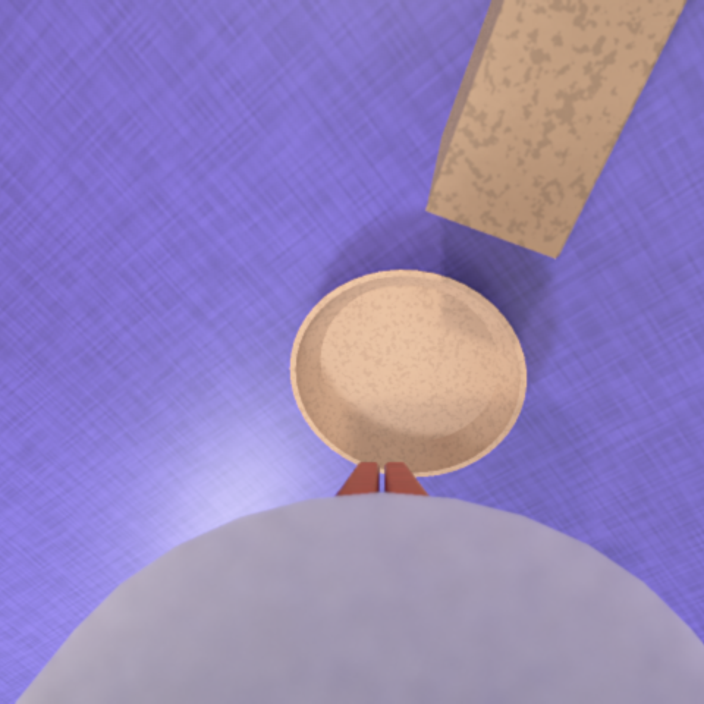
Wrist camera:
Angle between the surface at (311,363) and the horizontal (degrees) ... 52°
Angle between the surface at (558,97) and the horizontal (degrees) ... 0°
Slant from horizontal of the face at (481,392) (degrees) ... 0°
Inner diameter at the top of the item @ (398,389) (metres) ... 0.072 m
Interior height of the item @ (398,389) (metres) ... 0.010 m
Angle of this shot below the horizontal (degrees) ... 61°
